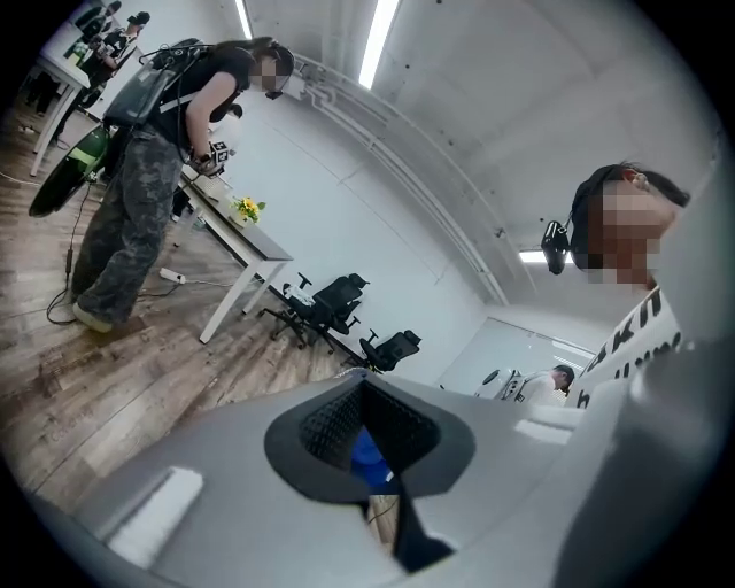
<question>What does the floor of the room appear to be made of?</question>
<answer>Wood or wood-effect planks</answer>
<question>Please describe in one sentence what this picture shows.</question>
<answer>A wide-angle view past a grey gripper shows several people, some wearing head-mounted devices, in a white-walled room with tables, black office chairs and a vase or pot of yellow flowers.</answer>
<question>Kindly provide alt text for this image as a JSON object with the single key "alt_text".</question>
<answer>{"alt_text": "Tilted fisheye view over a grey gripper of a room where a person in dark camouflage-patterned trousers leans over a table while others are nearby."}</answer>
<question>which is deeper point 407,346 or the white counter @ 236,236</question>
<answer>I think point 407,346.</answer>
